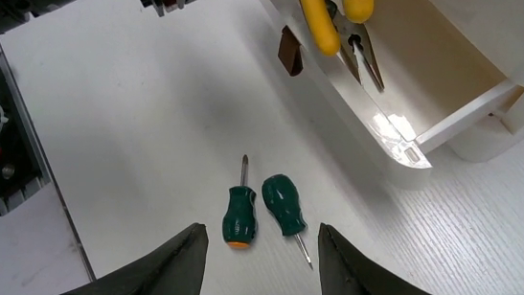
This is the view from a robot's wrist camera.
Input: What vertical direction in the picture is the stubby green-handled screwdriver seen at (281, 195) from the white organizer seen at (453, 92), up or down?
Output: down
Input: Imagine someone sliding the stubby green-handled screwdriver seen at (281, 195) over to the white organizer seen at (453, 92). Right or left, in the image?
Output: right
